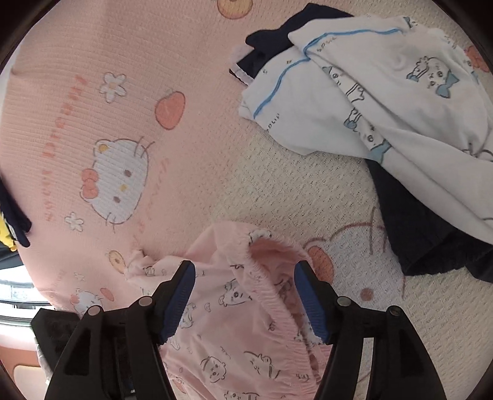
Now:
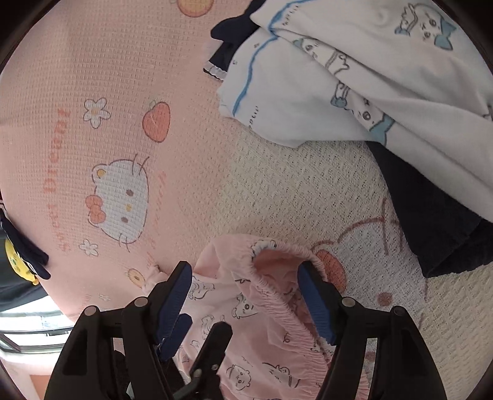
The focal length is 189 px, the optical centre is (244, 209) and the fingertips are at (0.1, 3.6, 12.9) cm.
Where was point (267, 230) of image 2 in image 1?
[266, 224]
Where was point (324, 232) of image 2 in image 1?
[319, 230]
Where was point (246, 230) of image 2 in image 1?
[245, 222]
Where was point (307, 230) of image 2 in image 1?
[303, 227]
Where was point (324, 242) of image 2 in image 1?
[318, 238]
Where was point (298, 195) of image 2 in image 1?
[300, 195]
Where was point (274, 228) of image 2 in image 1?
[272, 223]
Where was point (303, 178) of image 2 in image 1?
[306, 181]
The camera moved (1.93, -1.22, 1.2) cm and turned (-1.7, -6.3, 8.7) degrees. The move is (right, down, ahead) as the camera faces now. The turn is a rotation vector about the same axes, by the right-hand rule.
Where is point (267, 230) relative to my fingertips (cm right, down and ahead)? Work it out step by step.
In image 1: (266, 224)
Lens distortion: small
With the camera's turn undone = (266, 224) rotated by (1.7, 6.3, -8.7) degrees = (289, 213)
Disparity in x = 289 − 267 = 22 px
Pixels from centre = 289 − 244 = 45 px
Depth = (focal length × move right − pixels from centre × move ahead) / disparity = (189 × 1.93 − 45 × 1.2) / 22 = (364.77 − 54) / 22 = 310.77 / 22 = 14.1 cm
Right of the camera = (x − centre x) × depth / focal length = (267 − 244) × 14.1 / 189 = 1.7 cm
Down from the camera = (y − centre y) × depth / focal length = (230 − 209) × 14.1 / 189 = 1.6 cm
Offset = (right, down, depth) − fingertips = (1.7, 1.6, 14.1) − (0.1, 3.6, 12.9) = (1.6, -2.0, 1.2) cm
Between the fingers? no
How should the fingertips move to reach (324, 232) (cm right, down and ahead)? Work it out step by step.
In image 1: (319, 230)
Lens distortion: small
With the camera's turn undone = (319, 230) rotated by (1.7, 6.3, -8.7) degrees = (346, 212)
Disparity in x = 346 − 324 = 22 px
Pixels from centre = 346 − 244 = 102 px
Depth = (focal length × move right − pixels from centre × move ahead) / disparity = (189 × 1.93 − 102 × 1.2) / 22 = (364.77 − 122.4) / 22 = 242.37 / 22 = 11.0 cm
Right of the camera ≈ 5.0 cm
Down from the camera ≈ 1.4 cm
Offset = (right, down, depth) − fingertips = (5.0, 1.4, 11.0) − (0.1, 3.6, 12.9) = (4.9, -2.2, -1.9) cm
Between the fingers? no
